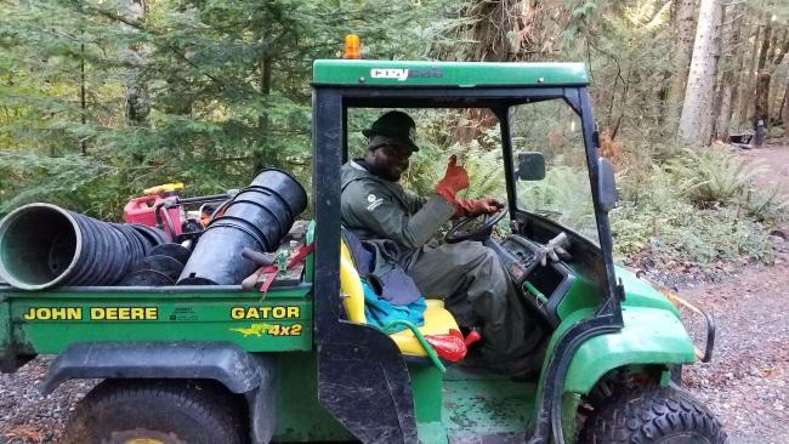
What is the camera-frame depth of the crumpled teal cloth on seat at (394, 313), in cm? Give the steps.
Edges: (364, 304), (424, 319)
Actual size parallel to the image plane ≈ 29.9 cm
Size in pixels = √((424 − 364)² + (319 − 304)²) = 62 px
Focal length ≈ 610 px
Distance = focal length × actual size ÷ size in pixels = 610 × 29.9 ÷ 62 = 294.2 cm
